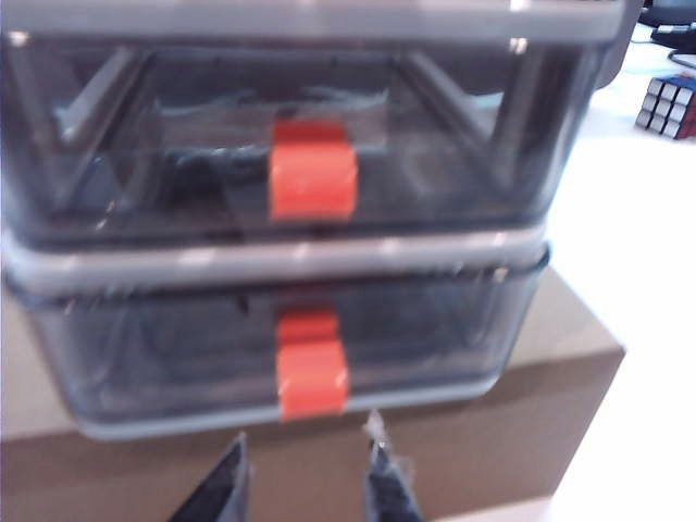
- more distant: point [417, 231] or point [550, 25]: point [417, 231]
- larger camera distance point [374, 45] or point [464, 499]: point [464, 499]
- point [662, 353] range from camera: 30.9cm
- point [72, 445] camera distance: 14.4cm
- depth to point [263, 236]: 12.1cm
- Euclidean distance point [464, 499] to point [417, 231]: 14.3cm
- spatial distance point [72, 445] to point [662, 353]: 31.9cm
